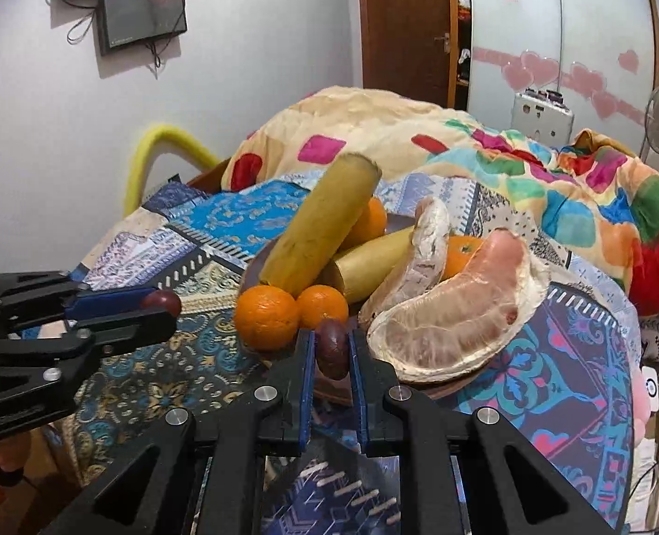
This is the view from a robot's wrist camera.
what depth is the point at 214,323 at 0.201 m
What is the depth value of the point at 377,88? 2.284 m
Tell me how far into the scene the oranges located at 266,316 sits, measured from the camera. 0.144 m
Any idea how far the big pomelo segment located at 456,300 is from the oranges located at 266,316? 0.098 m
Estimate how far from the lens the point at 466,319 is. 0.133 m
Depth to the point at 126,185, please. 0.956 m
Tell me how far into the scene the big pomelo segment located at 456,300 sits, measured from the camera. 0.138 m
